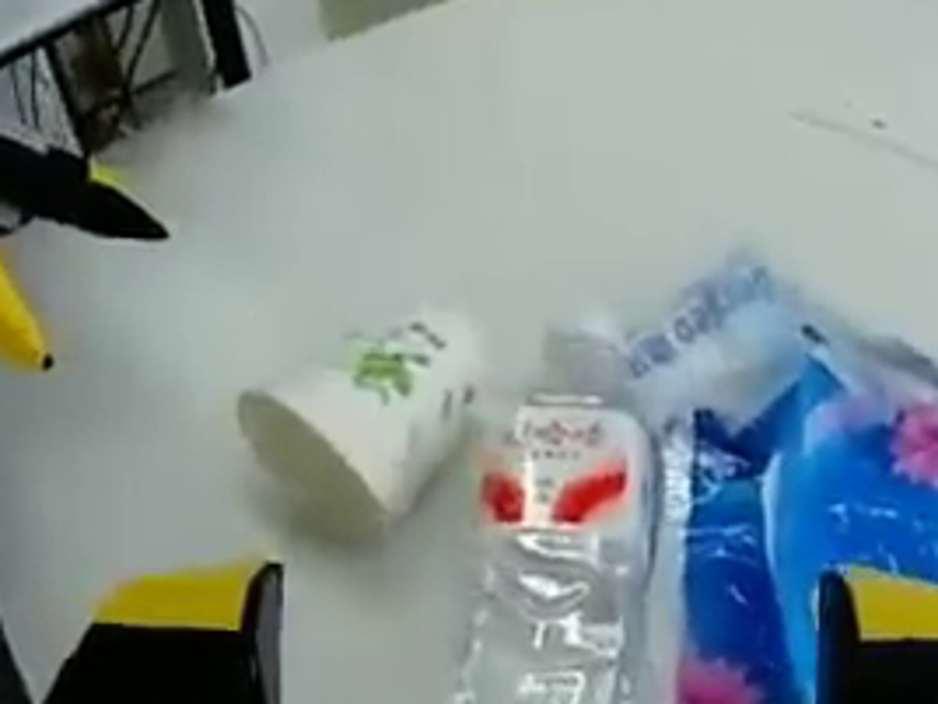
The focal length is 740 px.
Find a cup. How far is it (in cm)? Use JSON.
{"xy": [355, 429], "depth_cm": 23.0}
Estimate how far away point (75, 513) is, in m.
0.264
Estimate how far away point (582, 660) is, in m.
0.175
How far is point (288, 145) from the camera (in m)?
0.535
